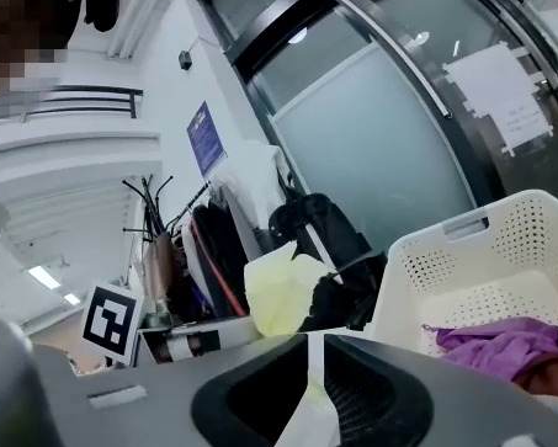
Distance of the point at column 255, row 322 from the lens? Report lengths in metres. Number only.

0.172

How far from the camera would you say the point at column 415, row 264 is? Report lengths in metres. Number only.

0.265

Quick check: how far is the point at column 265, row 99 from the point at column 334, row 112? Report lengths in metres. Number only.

0.628

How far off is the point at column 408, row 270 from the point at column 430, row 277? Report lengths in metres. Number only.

0.047

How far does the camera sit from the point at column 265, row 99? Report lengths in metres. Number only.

1.377

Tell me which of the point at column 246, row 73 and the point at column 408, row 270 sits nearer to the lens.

point at column 408, row 270

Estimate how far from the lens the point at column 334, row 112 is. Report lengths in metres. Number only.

1.053

